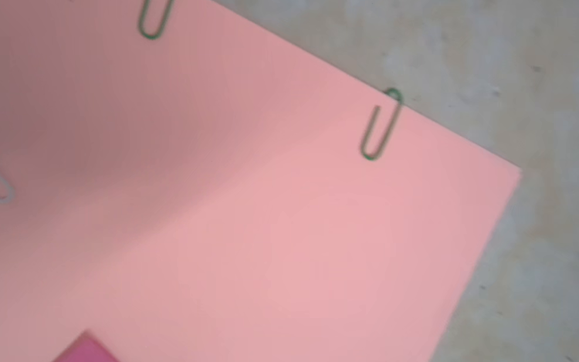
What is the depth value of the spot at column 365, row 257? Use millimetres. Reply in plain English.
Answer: The distance from the camera to the spot at column 365, row 257 is 167mm.
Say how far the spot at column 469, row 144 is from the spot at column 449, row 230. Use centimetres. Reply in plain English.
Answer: The vector from the spot at column 469, row 144 to the spot at column 449, row 230 has a length of 3.5cm.
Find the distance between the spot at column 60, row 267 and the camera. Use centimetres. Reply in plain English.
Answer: Looking through the camera, the spot at column 60, row 267 is about 13.8cm away.
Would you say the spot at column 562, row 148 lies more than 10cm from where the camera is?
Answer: Yep.
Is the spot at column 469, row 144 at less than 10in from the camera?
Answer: Yep.
